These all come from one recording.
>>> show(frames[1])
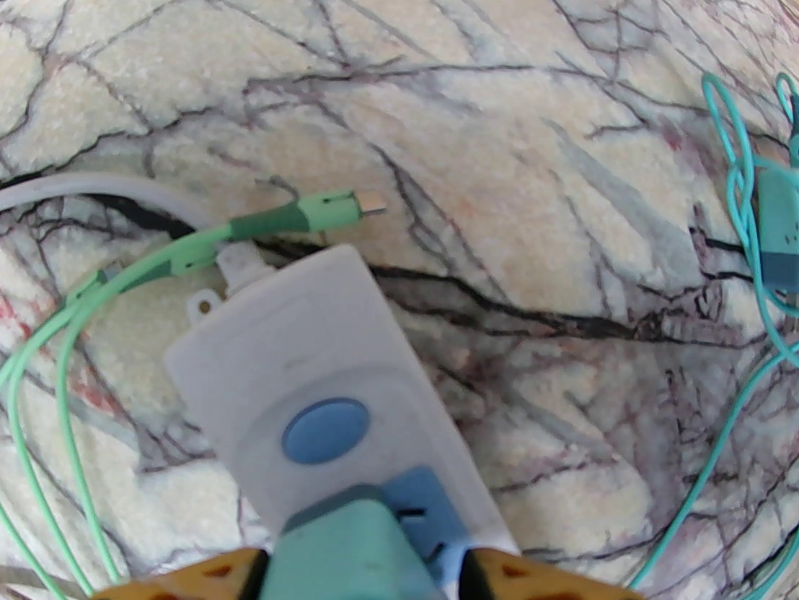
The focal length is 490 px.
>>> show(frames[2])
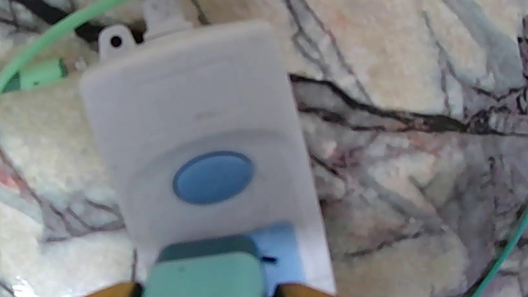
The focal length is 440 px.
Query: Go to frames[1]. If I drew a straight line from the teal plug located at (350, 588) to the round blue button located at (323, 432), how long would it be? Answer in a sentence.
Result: Measured in 3D, the distance from the teal plug located at (350, 588) to the round blue button located at (323, 432) is 40 millimeters.
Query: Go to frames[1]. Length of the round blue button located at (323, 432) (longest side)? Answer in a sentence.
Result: In real life, the round blue button located at (323, 432) is about 21 millimeters long.
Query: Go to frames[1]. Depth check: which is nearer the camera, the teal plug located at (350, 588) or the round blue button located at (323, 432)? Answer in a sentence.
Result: Of the round blue button located at (323, 432) and the teal plug located at (350, 588), the one nearer the lens is the teal plug.
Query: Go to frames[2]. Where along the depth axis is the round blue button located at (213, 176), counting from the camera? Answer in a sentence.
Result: The camera is separated from the round blue button located at (213, 176) by 106 millimeters.
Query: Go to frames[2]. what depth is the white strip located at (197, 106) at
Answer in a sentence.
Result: The white strip located at (197, 106) lies at roughly 103 millimeters from the camera.
